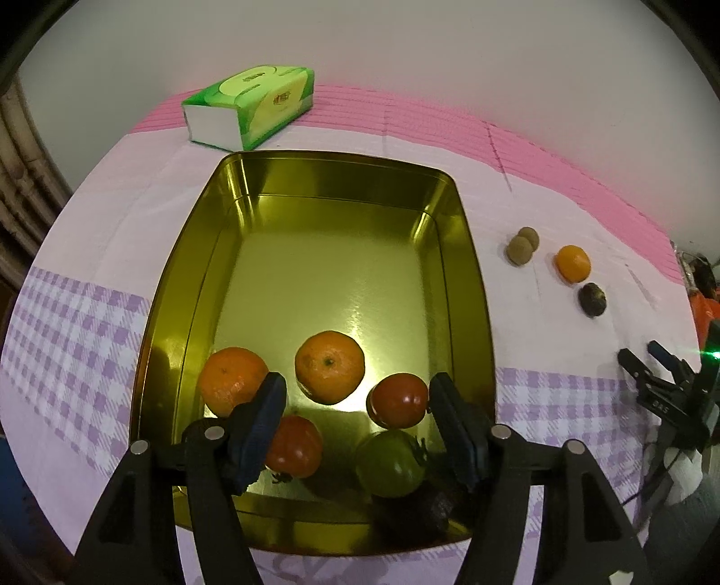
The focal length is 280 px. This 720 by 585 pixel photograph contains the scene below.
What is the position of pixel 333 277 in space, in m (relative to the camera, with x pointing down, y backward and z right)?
(-0.020, -0.186, -0.017)

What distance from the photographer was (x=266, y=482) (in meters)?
0.128

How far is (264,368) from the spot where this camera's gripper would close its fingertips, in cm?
4.9

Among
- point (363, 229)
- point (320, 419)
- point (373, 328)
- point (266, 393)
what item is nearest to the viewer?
point (266, 393)

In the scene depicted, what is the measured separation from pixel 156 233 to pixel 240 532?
0.768ft

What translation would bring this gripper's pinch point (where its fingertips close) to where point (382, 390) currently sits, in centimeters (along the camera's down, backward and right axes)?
(0.9, -1.0, 1.3)

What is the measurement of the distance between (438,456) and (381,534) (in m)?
0.060

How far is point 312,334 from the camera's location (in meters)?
0.168

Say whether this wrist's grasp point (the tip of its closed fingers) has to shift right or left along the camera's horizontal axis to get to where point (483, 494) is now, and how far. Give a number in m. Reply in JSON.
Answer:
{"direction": "right", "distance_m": 0.034}

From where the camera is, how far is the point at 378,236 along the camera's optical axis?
0.204 m

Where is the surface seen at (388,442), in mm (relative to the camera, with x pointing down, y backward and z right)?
(65, -123, 14)

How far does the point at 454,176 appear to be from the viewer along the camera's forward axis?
256 mm

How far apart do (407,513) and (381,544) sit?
2.6 cm

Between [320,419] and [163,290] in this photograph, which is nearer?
[163,290]

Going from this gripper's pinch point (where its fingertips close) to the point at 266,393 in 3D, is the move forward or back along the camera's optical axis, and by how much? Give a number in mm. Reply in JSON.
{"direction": "back", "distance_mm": 38}

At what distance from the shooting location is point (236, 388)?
0.121m

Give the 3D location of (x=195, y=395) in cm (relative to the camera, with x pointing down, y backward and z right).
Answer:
(5.3, -14.1, -9.9)

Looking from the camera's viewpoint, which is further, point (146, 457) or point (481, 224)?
point (481, 224)

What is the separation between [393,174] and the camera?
0.188 meters

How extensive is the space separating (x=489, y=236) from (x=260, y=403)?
0.229 m

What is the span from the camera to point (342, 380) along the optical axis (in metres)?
0.134

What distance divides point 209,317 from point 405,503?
6.57 inches

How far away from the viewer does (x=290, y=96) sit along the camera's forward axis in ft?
0.774

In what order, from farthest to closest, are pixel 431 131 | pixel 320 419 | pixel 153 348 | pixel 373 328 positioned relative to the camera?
pixel 431 131 → pixel 373 328 → pixel 320 419 → pixel 153 348

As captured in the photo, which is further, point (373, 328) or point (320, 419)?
point (373, 328)

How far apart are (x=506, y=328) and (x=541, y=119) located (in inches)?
15.11

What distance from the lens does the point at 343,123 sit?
280mm
